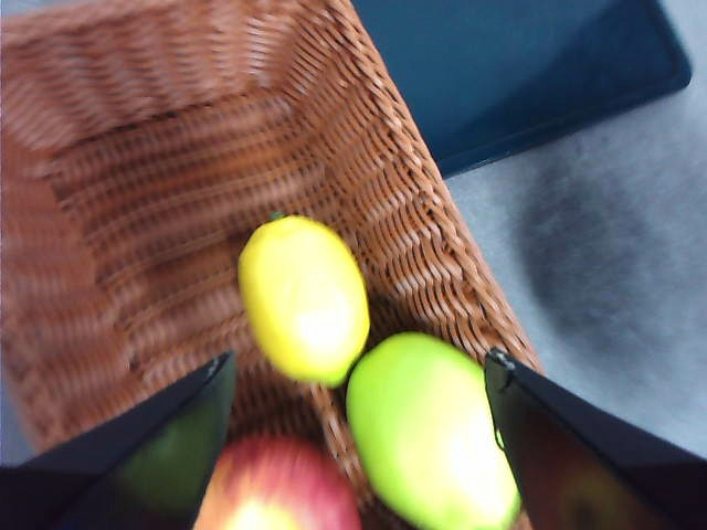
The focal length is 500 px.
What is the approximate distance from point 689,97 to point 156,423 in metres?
0.447

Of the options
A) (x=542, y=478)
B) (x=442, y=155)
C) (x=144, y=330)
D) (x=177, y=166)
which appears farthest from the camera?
(x=442, y=155)

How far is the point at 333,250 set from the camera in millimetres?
226

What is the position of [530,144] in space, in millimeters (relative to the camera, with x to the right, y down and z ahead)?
(112, -81, 335)

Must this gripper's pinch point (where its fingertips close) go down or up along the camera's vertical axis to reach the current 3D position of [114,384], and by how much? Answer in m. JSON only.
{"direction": "down", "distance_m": 0.024}

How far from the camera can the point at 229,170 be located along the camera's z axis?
0.908ft

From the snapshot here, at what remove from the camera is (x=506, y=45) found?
34.5cm

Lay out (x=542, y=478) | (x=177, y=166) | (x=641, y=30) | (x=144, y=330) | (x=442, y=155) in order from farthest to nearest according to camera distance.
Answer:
1. (x=641, y=30)
2. (x=442, y=155)
3. (x=177, y=166)
4. (x=144, y=330)
5. (x=542, y=478)

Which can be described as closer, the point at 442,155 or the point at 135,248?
the point at 135,248

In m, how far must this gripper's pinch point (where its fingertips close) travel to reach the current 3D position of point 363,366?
0.095

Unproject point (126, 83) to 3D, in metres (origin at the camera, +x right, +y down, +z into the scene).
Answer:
(-0.118, -0.092, 0.253)

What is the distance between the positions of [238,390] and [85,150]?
14.6 cm

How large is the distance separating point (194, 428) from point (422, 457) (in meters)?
0.130

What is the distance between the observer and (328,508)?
0.648 ft

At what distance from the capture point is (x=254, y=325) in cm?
22.6

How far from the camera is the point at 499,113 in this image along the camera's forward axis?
0.332 metres

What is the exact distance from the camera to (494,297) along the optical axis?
241 mm

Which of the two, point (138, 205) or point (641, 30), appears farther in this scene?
point (641, 30)

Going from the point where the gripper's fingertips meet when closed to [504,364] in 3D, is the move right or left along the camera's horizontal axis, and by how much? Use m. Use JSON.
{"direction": "right", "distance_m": 0.029}

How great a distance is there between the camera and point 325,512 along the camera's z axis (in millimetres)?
196

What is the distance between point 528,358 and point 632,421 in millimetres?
133

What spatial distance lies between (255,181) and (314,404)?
0.125 meters

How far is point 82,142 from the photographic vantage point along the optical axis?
10.28 inches

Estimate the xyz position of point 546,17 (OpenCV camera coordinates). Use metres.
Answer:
(0.131, -0.177, 0.359)

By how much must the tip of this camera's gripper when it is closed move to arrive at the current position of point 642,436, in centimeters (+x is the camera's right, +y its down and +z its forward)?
(4.0, -0.2, -6.1)

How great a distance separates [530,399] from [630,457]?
0.022 meters
